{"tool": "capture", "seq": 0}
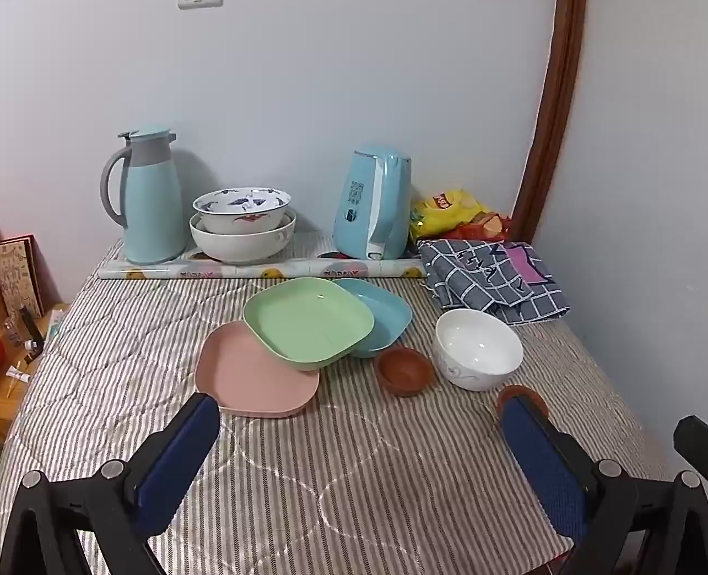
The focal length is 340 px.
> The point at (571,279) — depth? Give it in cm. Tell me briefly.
Around 68.0cm.
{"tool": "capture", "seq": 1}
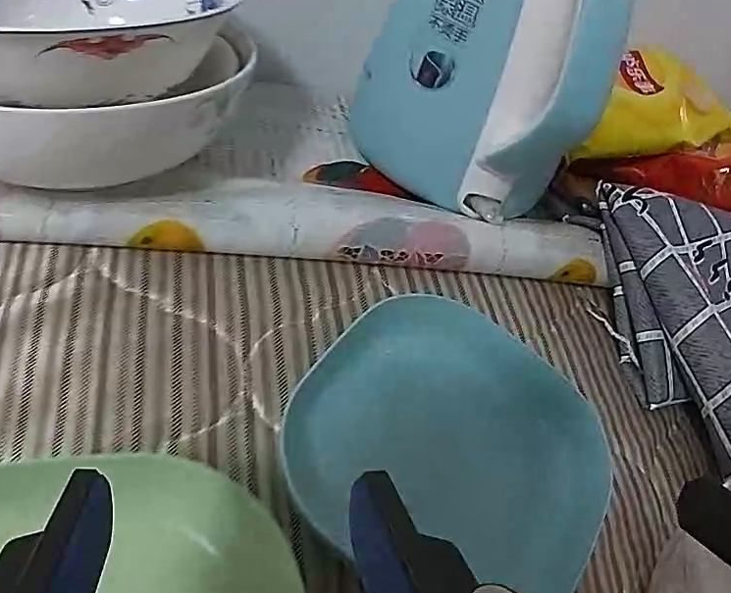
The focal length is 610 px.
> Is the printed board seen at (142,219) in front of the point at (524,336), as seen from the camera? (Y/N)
Y.
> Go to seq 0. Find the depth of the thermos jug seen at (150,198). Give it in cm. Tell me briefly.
Estimated at 49.1cm.
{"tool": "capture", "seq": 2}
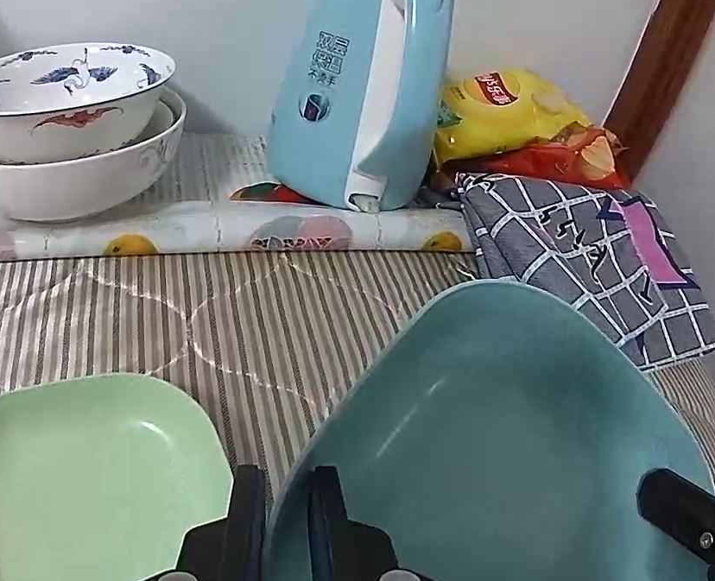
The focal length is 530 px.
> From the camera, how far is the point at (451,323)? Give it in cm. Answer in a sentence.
The depth is 15.5cm.
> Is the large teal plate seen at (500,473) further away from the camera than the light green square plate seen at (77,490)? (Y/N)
N.
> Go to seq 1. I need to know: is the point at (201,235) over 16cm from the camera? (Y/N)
Y.
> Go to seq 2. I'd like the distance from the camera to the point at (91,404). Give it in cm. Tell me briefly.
About 23.7cm from the camera.
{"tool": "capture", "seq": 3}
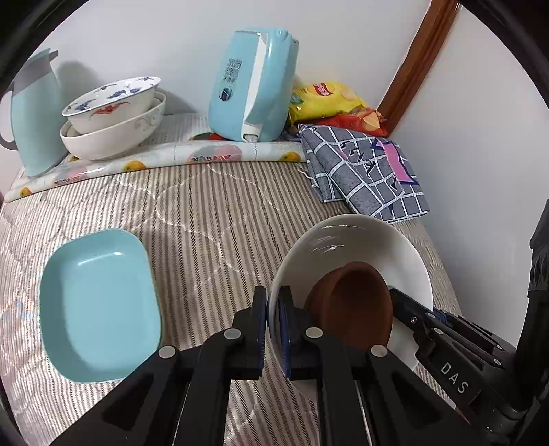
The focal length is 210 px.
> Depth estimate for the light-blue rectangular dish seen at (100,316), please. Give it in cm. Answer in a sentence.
The depth is 14.5cm.
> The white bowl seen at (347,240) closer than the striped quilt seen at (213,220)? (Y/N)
Y.
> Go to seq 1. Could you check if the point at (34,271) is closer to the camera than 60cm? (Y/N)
Y.
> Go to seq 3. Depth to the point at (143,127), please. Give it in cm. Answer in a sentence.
That's 22.8cm.
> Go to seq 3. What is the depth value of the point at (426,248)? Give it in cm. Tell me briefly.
34.0cm, roughly.
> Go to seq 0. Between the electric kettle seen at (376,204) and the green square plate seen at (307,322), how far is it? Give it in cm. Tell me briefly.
Best guess: 25.1cm.
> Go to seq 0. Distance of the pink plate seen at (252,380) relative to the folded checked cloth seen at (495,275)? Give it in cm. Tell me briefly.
Close to 45.0cm.
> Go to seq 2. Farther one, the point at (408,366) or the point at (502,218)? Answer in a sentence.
The farther one is the point at (502,218).
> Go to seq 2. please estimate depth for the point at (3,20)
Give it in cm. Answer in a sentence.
That's 35.2cm.
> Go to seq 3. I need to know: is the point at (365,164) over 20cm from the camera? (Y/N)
Y.
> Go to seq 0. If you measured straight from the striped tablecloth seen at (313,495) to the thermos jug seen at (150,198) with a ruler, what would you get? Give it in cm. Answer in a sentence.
They're about 51.5cm apart.
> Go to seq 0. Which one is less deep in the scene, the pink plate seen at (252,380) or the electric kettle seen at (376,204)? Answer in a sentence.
The pink plate sits closer.
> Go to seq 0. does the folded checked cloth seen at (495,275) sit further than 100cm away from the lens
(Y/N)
N.
